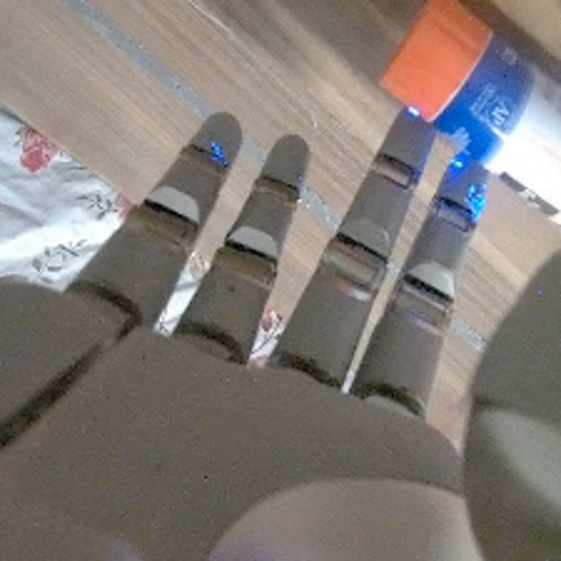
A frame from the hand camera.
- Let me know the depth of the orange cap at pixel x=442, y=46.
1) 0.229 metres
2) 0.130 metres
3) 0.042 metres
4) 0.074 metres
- 2) 0.130 metres
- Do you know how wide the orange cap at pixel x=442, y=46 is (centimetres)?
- 1.6 centimetres
